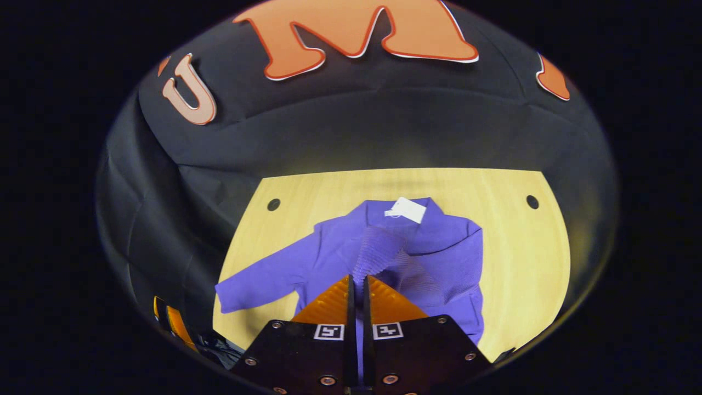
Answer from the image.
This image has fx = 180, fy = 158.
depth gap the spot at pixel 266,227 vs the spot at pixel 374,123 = 174mm.
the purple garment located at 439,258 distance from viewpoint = 342mm.
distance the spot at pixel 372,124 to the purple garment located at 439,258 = 365mm.
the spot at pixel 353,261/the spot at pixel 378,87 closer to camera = The spot at pixel 378,87.
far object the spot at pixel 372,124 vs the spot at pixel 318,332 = The spot at pixel 372,124.
